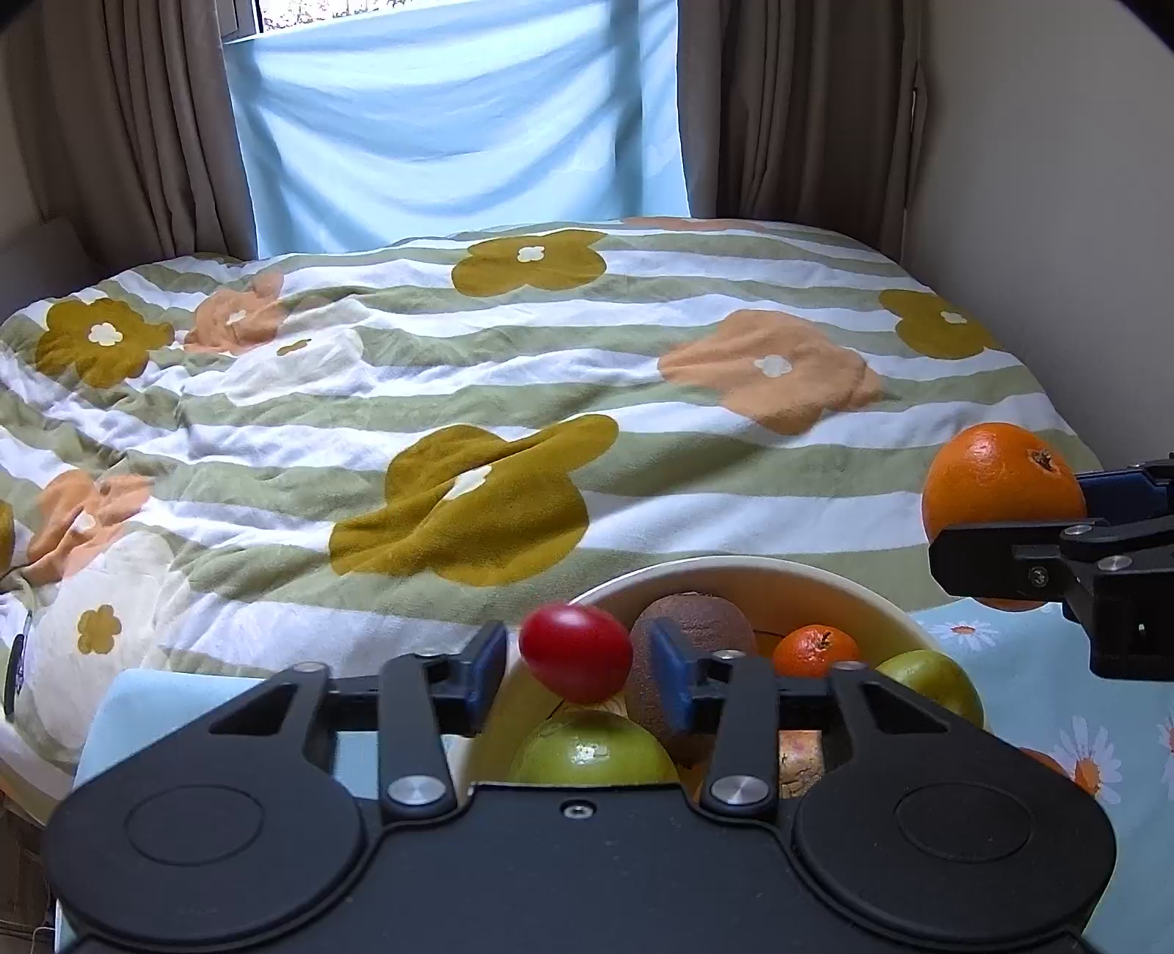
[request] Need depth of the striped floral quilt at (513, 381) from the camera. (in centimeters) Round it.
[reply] 66 cm.
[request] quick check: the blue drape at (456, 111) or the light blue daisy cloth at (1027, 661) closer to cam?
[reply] The light blue daisy cloth.
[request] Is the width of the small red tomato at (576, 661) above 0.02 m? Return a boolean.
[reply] True
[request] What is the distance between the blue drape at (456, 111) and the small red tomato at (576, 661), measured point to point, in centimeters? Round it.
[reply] 135 cm.
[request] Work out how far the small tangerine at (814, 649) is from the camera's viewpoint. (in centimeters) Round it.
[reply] 18 cm.
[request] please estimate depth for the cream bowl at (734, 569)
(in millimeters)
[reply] 207 mm.
